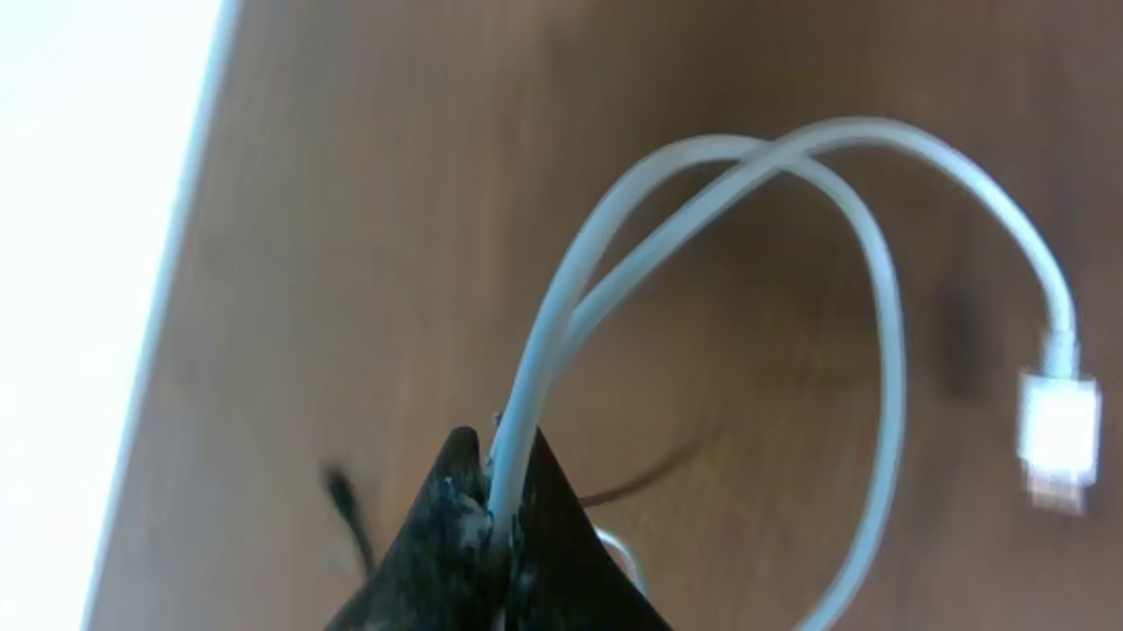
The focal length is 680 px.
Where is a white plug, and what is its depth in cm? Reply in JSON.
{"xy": [1059, 400], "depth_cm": 14.4}
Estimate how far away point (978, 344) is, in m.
0.156
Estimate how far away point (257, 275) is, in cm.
43.7
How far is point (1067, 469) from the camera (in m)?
0.142
